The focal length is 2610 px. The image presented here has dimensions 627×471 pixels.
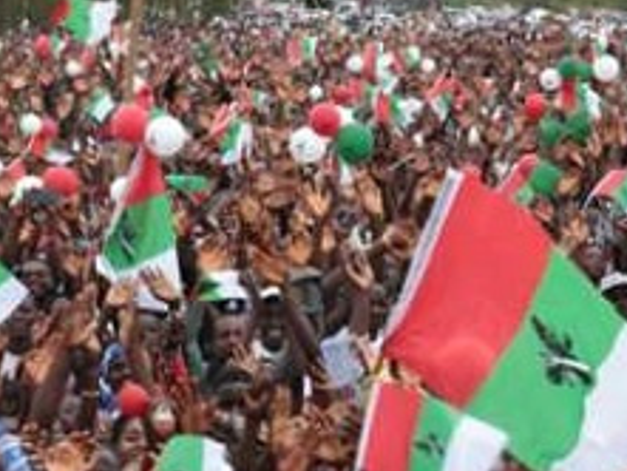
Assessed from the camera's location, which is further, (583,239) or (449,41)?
(449,41)

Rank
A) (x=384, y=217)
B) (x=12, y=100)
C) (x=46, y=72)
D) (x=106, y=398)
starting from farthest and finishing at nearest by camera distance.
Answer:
(x=46, y=72) → (x=12, y=100) → (x=384, y=217) → (x=106, y=398)

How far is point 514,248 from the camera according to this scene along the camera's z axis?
5385 millimetres

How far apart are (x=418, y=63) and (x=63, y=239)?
14.2 meters

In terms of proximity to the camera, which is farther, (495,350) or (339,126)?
(339,126)

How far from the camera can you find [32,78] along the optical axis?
23.3m

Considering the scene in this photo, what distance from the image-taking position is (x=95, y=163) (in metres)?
15.4

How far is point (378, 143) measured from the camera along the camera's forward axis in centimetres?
1697

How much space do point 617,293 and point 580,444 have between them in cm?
533

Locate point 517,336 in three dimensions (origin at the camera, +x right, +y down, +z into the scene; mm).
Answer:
(414, 205, 5357)

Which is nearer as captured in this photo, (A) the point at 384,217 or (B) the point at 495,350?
(B) the point at 495,350

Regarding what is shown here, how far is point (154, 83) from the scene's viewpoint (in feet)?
72.3

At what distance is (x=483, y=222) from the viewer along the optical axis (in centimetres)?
540

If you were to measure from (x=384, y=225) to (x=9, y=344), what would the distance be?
3.29 metres

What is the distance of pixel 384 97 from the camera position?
18.6 metres

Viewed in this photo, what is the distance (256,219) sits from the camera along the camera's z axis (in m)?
11.7

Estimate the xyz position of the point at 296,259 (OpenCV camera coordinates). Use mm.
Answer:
(-69, 98, 10625)

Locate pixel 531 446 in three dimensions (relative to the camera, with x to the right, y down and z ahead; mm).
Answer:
(437, 425, 5287)

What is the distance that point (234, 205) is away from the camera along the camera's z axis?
1317 cm

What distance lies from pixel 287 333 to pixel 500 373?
4517 mm

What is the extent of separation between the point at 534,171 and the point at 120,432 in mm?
5647

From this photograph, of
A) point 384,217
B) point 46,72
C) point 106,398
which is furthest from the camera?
point 46,72

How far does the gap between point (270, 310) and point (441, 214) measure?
17.7 ft
